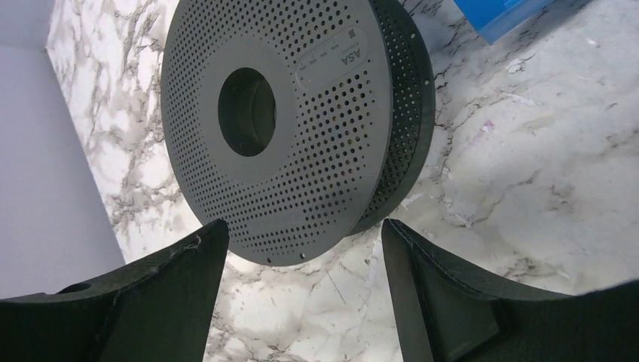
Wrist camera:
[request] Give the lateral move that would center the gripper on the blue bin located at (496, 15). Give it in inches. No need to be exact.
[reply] 3in to the right
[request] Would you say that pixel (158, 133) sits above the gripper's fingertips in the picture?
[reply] yes
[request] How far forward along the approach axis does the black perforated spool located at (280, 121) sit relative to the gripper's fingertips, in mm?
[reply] about 67mm
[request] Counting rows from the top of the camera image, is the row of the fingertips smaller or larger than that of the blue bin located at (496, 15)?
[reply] larger
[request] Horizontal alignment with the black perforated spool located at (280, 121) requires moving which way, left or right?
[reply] left
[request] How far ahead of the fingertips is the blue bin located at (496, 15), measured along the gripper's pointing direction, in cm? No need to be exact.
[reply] about 5cm
